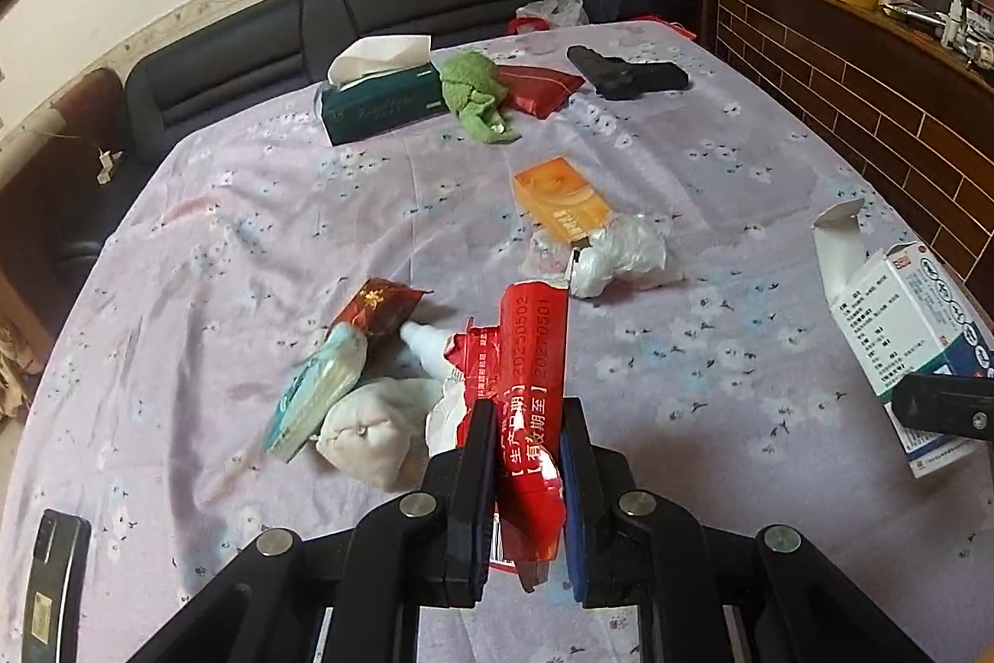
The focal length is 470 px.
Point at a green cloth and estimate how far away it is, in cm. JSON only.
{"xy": [473, 89], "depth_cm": 46.7}
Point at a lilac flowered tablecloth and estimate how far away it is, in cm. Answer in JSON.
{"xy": [720, 180], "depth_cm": 37.9}
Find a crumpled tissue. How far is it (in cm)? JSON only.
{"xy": [377, 433], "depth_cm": 19.6}
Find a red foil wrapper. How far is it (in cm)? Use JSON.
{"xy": [377, 303], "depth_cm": 28.1}
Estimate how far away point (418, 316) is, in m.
0.312
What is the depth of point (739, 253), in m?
0.319
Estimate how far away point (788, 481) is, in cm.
20.7
